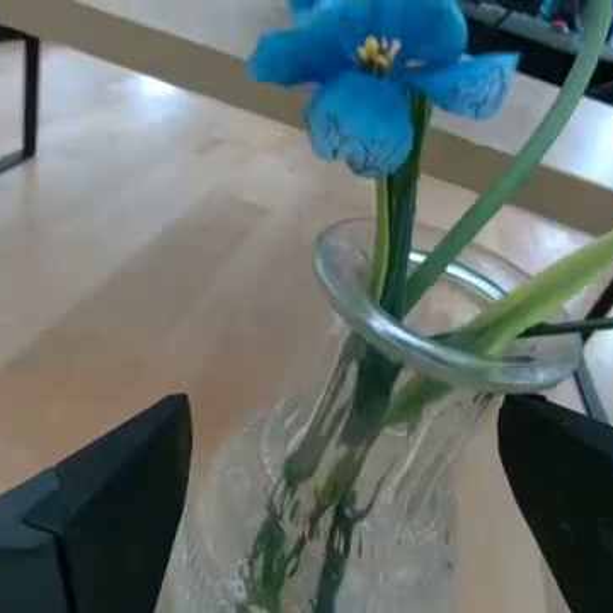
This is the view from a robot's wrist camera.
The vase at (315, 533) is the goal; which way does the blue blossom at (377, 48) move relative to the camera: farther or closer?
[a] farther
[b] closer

[a]

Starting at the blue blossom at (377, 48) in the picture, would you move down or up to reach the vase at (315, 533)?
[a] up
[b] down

[b]

